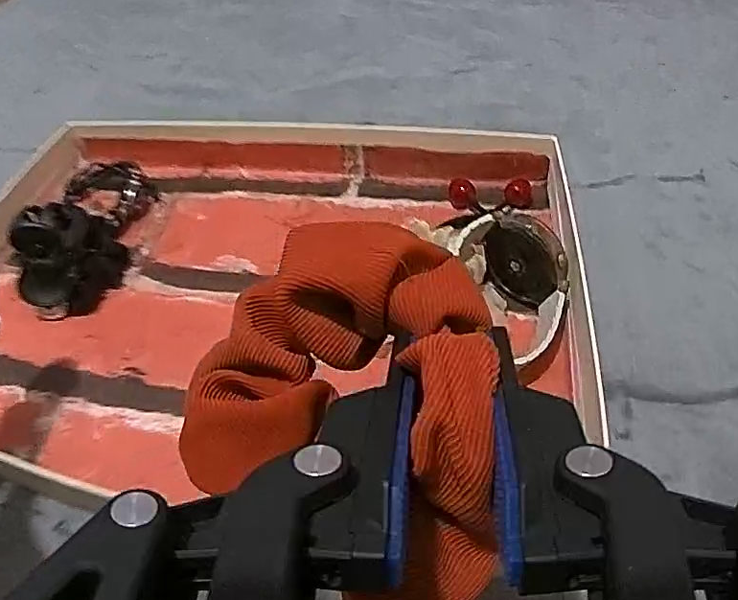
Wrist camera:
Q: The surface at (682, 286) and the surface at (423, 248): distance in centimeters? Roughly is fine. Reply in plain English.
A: They're about 21 cm apart.
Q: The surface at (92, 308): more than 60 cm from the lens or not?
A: No.
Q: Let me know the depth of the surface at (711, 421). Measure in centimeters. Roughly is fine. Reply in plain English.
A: It's 22 cm away.
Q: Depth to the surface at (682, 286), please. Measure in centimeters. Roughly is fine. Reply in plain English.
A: Estimated at 28 cm.
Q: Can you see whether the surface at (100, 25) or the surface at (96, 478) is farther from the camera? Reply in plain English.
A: The surface at (100, 25) is farther.
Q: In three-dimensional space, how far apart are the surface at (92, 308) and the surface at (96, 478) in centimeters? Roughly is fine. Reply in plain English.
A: That's roughly 10 cm.
